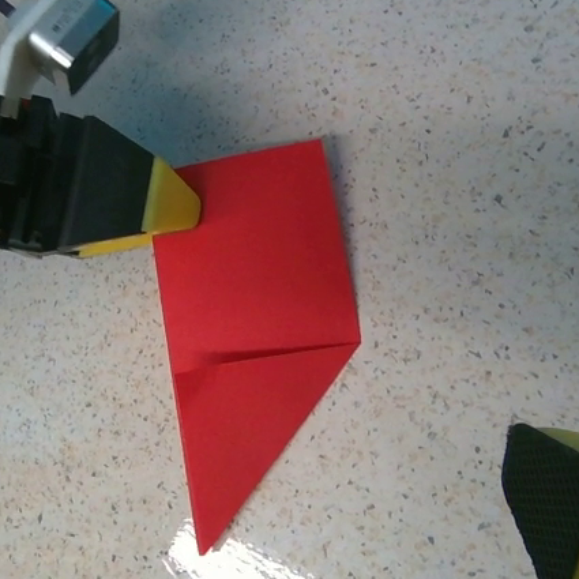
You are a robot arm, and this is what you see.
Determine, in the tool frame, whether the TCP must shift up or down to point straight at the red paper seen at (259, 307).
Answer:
down
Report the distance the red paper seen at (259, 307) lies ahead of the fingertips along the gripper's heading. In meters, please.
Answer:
0.153 m
